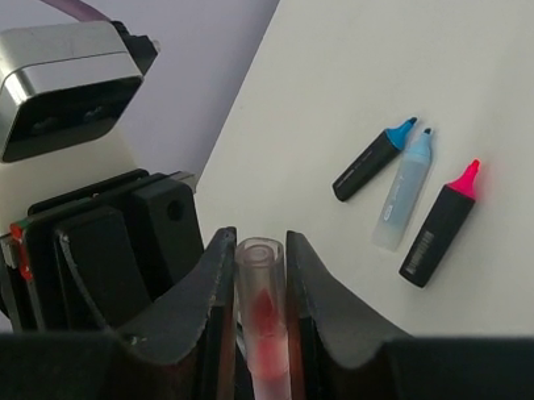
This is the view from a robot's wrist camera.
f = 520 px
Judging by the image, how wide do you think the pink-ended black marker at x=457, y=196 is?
about 24 mm
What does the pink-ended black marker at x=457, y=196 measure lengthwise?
about 97 mm
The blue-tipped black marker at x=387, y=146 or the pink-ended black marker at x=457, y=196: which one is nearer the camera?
the pink-ended black marker
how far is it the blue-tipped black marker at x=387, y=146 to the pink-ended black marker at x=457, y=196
about 92 mm
